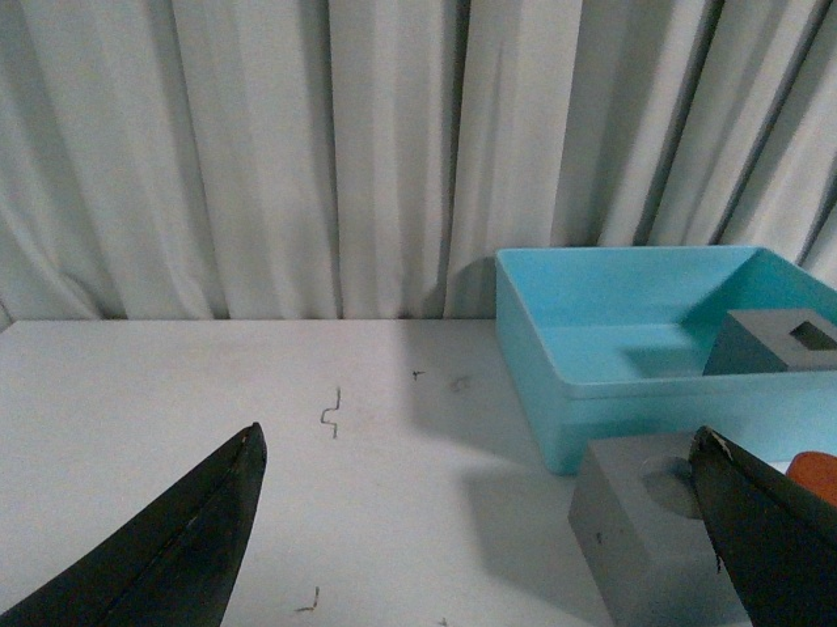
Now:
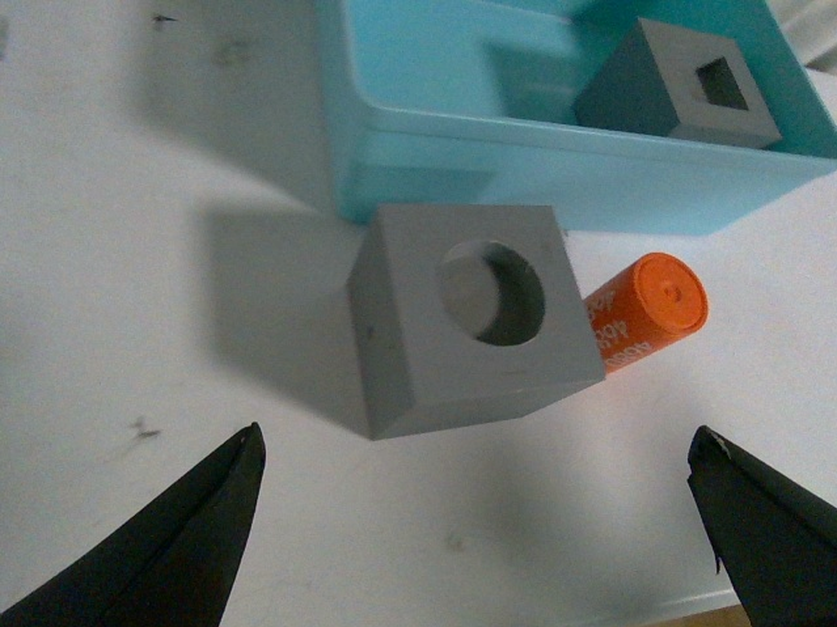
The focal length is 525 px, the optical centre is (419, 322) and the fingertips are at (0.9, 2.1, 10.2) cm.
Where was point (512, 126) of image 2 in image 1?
[667, 382]
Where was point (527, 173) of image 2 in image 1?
[683, 416]
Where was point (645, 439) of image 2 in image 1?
out of view
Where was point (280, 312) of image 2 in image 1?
[526, 540]
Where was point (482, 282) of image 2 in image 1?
[674, 487]
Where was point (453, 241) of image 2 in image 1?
[645, 456]
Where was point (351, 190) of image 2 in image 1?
[559, 446]
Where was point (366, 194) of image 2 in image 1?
[570, 446]
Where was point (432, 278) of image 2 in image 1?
[638, 483]
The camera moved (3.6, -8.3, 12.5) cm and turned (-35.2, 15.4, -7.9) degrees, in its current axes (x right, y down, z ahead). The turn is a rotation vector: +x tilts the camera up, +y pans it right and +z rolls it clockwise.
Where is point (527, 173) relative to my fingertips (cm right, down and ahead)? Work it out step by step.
In image 1: (683, 416)
Lens distortion: small
With the camera's turn undone = (683, 416) rotated by (35.2, -15.4, 7.9) degrees = (540, 109)
Shift in y = 109 − 173 = -64 px
Pixels from centre = 109 − 322 = -213 px
Depth = (focal length × move down − pixels from centre × move ahead) / shift = (525 × (-8.3) − (-213) × 12.5) / (-64) = (-4357.5 − (-2662.5)) / (-64) = -1695 / (-64) = 26.5 cm
Right of the camera = (x − centre x) × depth / focal length = (527 − 419) × 26.5 / 525 = 5.5 cm
Down from the camera = (y − centre y) × depth / focal length = (173 − 322) × 26.5 / 525 = -7.5 cm
Offset = (right, down, depth) − fingertips = (5.5, -7.5, 26.5) − (0.9, 2.1, 10.2) = (4.6, -9.6, 16.3) cm
Would closing now pinch that exact spot? no
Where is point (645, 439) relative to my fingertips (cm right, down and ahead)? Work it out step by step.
In image 1: out of view, so can't triangulate
Depth ≈ 31.1 cm
Right of the camera = (x − centre x) × depth / focal length = (645 − 419) × 31.1 / 525 = 13.4 cm
Down from the camera = (y − centre y) × depth / focal length = (439 − 322) × 31.1 / 525 = 6.9 cm
Offset = (right, down, depth) − fingertips = (13.4, 6.9, 31.1) − (0.9, 2.1, 10.2) = (12.5, 4.8, 20.9) cm
Would closing now pinch that exact spot? no
